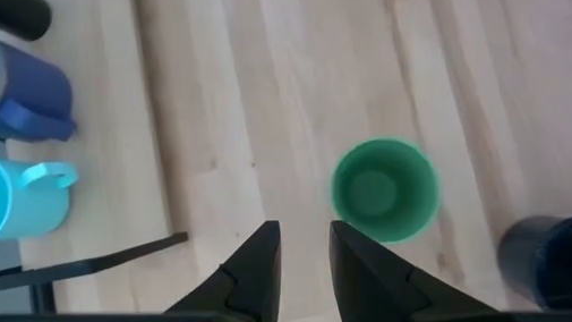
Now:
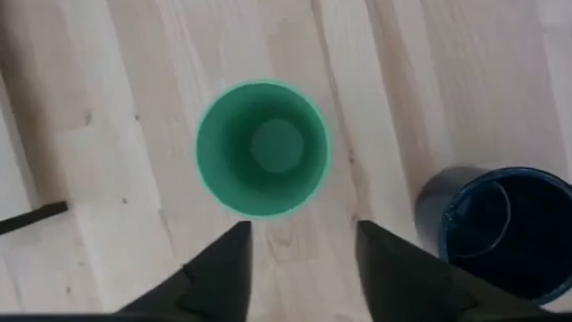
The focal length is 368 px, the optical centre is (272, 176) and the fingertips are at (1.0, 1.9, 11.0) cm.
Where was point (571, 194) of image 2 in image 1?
out of view
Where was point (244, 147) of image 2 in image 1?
[346, 194]
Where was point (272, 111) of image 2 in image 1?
[371, 165]
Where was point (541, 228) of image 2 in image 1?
out of view
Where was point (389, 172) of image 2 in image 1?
[472, 220]
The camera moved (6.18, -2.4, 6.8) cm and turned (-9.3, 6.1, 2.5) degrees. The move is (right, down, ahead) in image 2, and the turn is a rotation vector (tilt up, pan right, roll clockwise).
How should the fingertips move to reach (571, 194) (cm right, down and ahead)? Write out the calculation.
Match in image 1: out of view, so can't triangulate
Estimated depth ≈ 24.3 cm
Right of the camera ≈ 20.0 cm
Down from the camera ≈ 1.2 cm
From the fingertips = (right, down, depth) - fingertips = (20.0, 1.2, 24.3) - (1.0, 1.9, 11.0) = (19.0, -0.7, 13.3) cm
Would the fingertips close on that exact spot? no
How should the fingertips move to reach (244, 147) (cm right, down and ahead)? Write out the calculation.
Match in image 1: (346, 194)
Lens distortion: small
With the camera's turn undone = (346, 194) rotated by (9.3, -6.1, -2.5) degrees = (306, 132)
Parallax in x = 306 - 244 = 62 px
Pixels from centre = 306 - 272 = 34 px
Depth = (focal length · move right - pixels from centre · move ahead) / parallax = (368 · 6.18 - 34 · 6.8) / 62 = (2274.24 - 231.2) / 62 = 2043.04 / 62 = 33.0 cm
Right of the camera = (x - centre x) · depth / focal length = (244 - 272) · 33.0 / 368 = -2.5 cm
Down from the camera = (y - centre y) · depth / focal length = (147 - 176) · 33.0 / 368 = -2.6 cm
From the fingertips = (right, down, depth) - fingertips = (-2.5, -2.6, 33.0) - (1.0, 1.9, 11.0) = (-3.5, -4.5, 22.0) cm
Would the fingertips close on that exact spot? no
